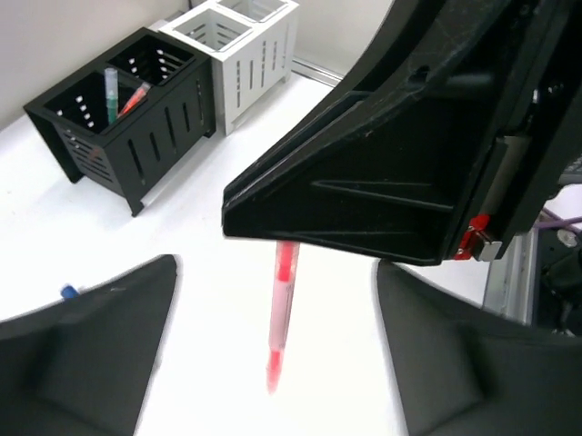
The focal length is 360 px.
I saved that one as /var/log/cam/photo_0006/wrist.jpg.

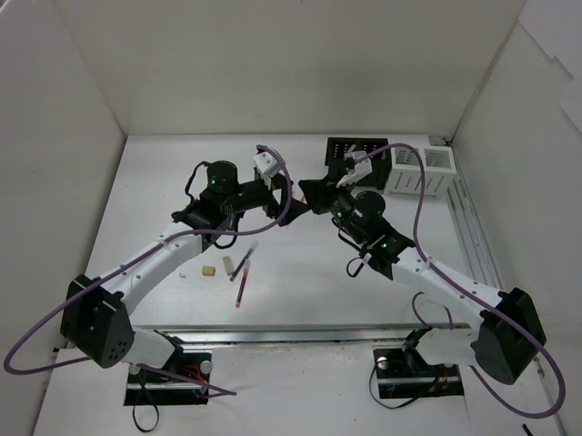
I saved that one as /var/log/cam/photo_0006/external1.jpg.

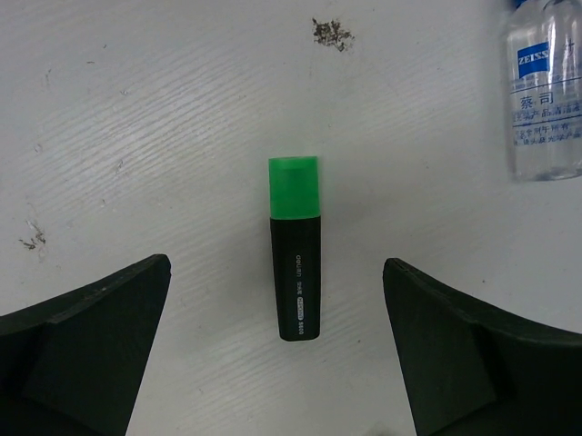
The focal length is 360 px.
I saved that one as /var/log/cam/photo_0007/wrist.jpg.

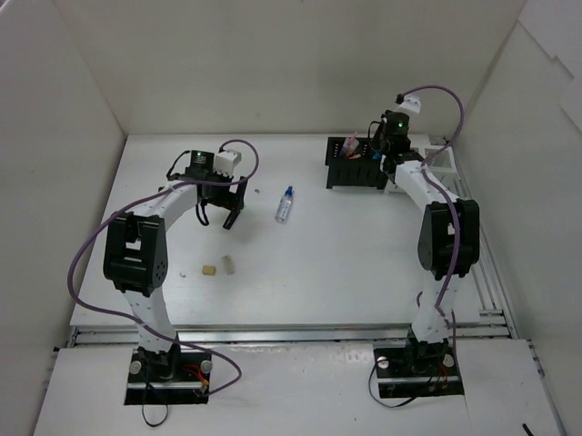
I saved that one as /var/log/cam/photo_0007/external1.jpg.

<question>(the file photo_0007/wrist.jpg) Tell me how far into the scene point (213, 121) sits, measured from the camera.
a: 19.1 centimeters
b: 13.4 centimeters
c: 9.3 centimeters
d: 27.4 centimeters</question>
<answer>a: 19.1 centimeters</answer>
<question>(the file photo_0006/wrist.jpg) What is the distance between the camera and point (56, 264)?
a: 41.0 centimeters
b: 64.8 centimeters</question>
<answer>a: 41.0 centimeters</answer>
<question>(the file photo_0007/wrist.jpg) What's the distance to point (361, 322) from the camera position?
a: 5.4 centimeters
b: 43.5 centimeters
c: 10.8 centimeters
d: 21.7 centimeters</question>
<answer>d: 21.7 centimeters</answer>
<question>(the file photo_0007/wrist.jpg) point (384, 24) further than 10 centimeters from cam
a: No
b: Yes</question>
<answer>b: Yes</answer>
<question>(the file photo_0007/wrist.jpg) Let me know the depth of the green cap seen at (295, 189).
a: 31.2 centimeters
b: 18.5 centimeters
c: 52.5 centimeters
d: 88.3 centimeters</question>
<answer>b: 18.5 centimeters</answer>
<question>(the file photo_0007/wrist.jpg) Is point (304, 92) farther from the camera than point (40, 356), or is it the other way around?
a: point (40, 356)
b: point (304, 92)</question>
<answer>b: point (304, 92)</answer>
